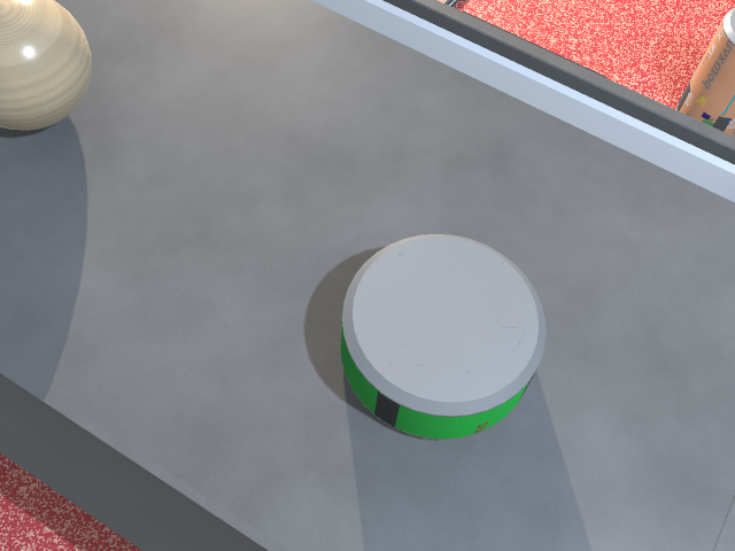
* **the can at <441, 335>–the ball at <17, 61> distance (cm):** 22.5
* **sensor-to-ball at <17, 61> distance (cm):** 38.6
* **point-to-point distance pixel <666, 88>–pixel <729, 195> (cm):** 28.9
